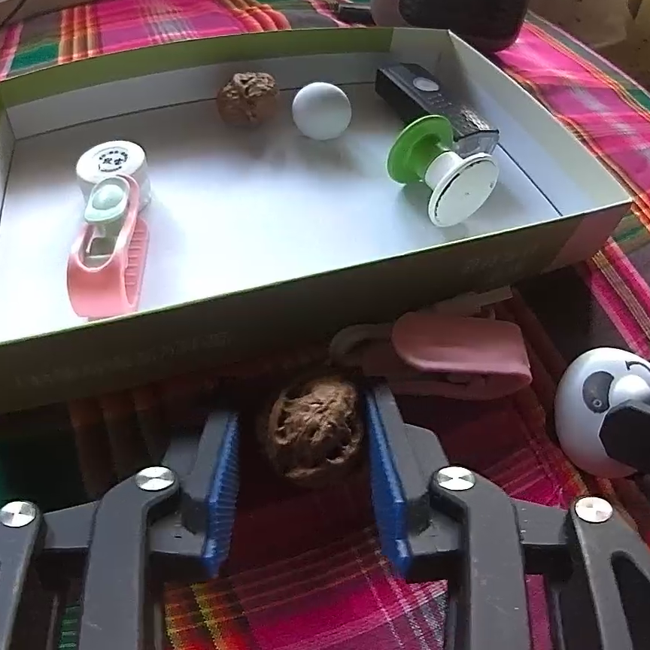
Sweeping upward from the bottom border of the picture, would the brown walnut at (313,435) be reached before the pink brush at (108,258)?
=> Yes.
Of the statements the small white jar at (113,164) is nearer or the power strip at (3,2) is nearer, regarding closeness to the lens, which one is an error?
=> The power strip is nearer.
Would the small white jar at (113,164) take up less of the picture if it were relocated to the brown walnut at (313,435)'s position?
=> No.
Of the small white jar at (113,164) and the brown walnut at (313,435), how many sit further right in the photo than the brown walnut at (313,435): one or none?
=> None.
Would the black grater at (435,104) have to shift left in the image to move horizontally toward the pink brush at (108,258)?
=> Yes.
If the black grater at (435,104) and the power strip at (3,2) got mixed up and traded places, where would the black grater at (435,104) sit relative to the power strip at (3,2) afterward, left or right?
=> Left.
